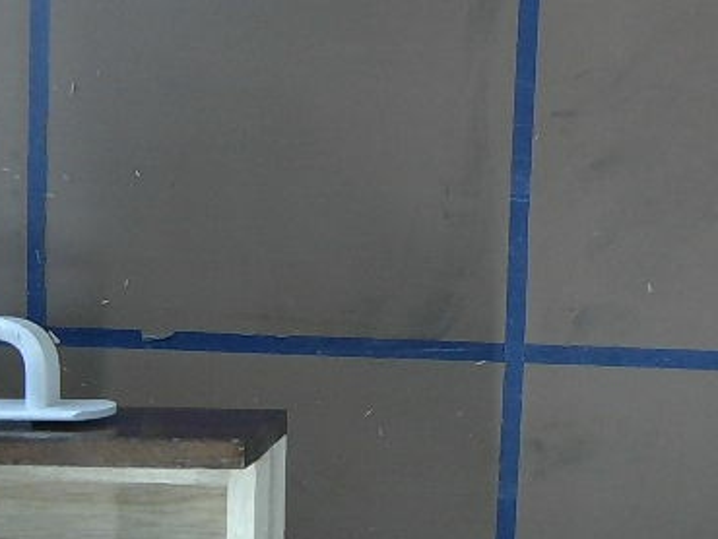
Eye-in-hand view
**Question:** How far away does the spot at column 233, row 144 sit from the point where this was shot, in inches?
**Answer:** Close to 18.0 in.

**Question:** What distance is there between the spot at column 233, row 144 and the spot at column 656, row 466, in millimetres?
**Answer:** About 269 mm, straight-line.

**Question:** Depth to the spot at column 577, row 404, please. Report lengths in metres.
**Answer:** Close to 0.450 m.

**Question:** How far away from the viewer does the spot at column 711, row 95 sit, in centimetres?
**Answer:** Depth: 43.7 cm.

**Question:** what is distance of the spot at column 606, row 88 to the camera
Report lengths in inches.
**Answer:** I'd estimate 17.4 in.

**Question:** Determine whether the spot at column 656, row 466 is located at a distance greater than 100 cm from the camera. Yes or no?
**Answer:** No.

